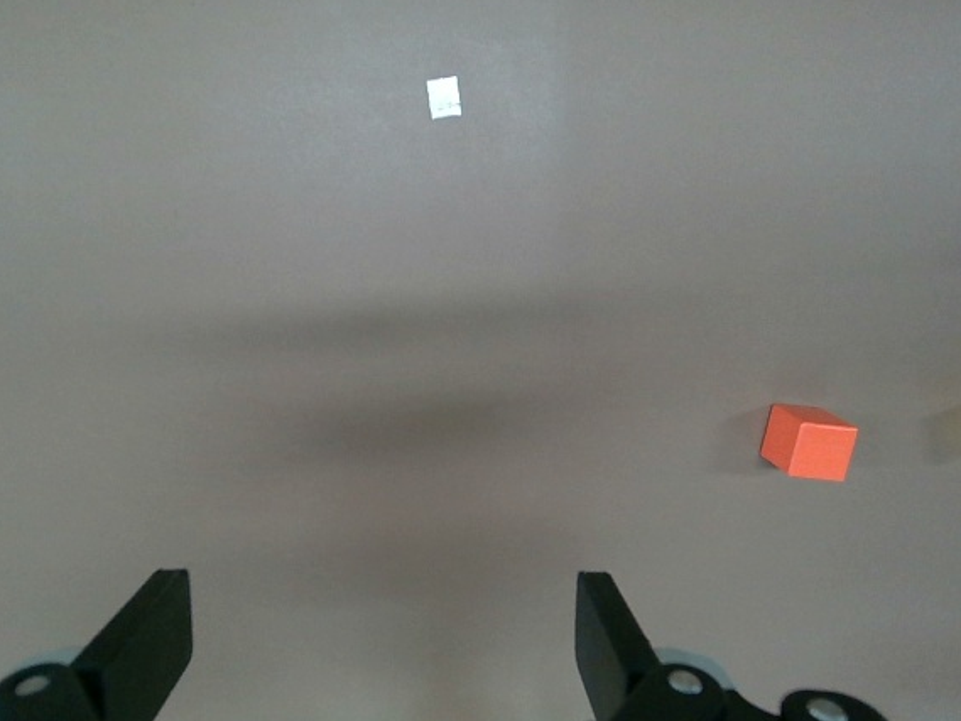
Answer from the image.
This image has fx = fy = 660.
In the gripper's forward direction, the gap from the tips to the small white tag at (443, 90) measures 37.4 cm.
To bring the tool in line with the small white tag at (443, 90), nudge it right.
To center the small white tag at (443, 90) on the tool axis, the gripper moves 2.2 cm to the right and 22.7 cm up.
